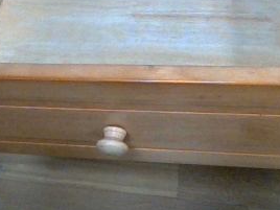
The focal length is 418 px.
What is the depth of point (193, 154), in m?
0.364
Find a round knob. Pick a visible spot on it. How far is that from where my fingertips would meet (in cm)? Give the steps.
Where the fingertips would meet: pixel (150, 153), depth ≈ 10.0 cm
Round knob: pixel (113, 139), depth ≈ 33.5 cm
Ahead = object depth - fingertip depth = 33.5 - 10.0 = 23.5 cm
Right of the fingertips ≈ -1.2 cm
Down from the fingertips ≈ 4.1 cm
Straight-line distance = √(ahead² + right² + down²) = √(23.5² + (-1.2)² + 4.1²) = 23.9 cm
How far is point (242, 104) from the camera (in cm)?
28.8
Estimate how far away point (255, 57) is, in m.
0.403
